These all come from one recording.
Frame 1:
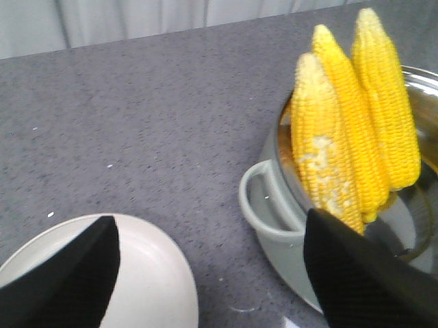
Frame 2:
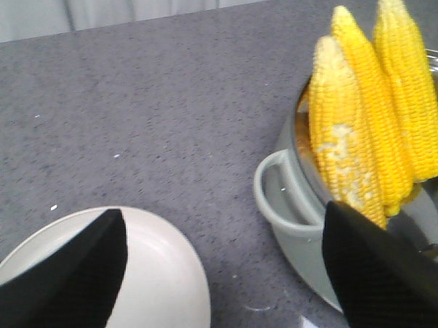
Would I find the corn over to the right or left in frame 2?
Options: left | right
right
